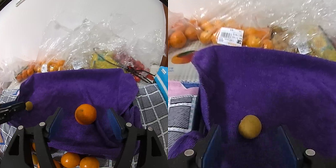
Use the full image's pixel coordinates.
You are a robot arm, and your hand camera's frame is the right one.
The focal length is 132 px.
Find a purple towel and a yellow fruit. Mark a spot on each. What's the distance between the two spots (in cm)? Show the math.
Purple towel: pixel (279, 90), depth ~ 21.1 cm
Yellow fruit: pixel (249, 126), depth ~ 14.6 cm
Gap in the image plane ~ 6.4 cm
Depth gap = 21.1 - 14.6 = 6.5 cm
Distance = sqrt(gap in the image plane**2 + depth gap**2) = sqrt(6.4**2 + 6.5**2) = 9.1 cm
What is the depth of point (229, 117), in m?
0.172
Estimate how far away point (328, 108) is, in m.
0.203
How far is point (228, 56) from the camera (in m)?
0.210
